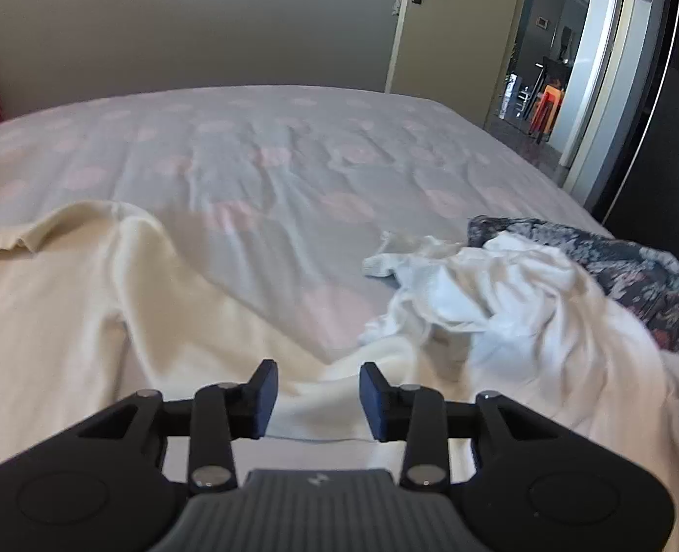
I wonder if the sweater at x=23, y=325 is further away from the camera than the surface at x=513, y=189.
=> no
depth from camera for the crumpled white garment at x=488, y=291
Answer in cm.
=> about 23.8cm
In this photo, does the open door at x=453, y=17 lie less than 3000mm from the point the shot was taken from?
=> yes
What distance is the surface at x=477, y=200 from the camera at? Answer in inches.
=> about 22.4in
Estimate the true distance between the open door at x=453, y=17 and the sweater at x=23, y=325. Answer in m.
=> about 2.031m
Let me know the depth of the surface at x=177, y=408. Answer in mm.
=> about 85mm
